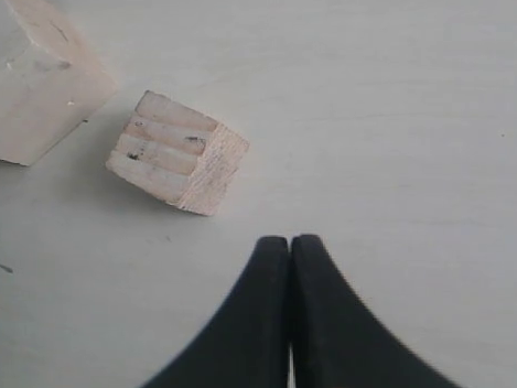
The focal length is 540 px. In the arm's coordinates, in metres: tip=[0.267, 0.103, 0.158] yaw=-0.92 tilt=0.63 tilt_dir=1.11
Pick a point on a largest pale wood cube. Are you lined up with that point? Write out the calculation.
Largest pale wood cube: at (18, 79)
Spot straight below the gripper: (381, 255)
Gap right in the image ~ -0.185 m
Gap up in the image ~ 0.089 m
Image right, in the arm's axes = (cos(yaw), sin(yaw)) = (cos(-0.92), sin(-0.92)) = (0.606, -0.796)
Image up, in the arm's axes = (-sin(yaw), cos(yaw)) = (0.796, 0.606)
Move = gap right * image right + gap up * image up = -0.185 * (0.606, -0.796) + 0.089 * (0.796, 0.606) = (-0.041, 0.201) m
Goal = tip + move = (0.267, 0.103) + (-0.041, 0.201) = (0.226, 0.304) m
Distance to move = sqrt((-0.041)**2 + 0.201**2) = 0.205 m
Lined up (within 0.02 m)? 0.205 >= 0.02, so no
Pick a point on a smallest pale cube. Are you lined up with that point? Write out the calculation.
Smallest pale cube: at (175, 152)
Spot straight below the gripper: (381, 255)
Gap right in the image ~ -0.100 m
Gap up in the image ~ 0.051 m
Image right, in the arm's axes = (cos(yaw), sin(yaw)) = (cos(-0.92), sin(-0.92)) = (0.606, -0.796)
Image up, in the arm's axes = (-sin(yaw), cos(yaw)) = (0.796, 0.606)
Move = gap right * image right + gap up * image up = -0.100 * (0.606, -0.796) + 0.051 * (0.796, 0.606) = (-0.020, 0.111) m
Goal = tip + move = (0.267, 0.103) + (-0.020, 0.111) = (0.247, 0.214) m
Distance to move = sqrt((-0.020)**2 + 0.111**2) = 0.113 m
Lined up (within 0.02 m)? 0.113 >= 0.02, so no
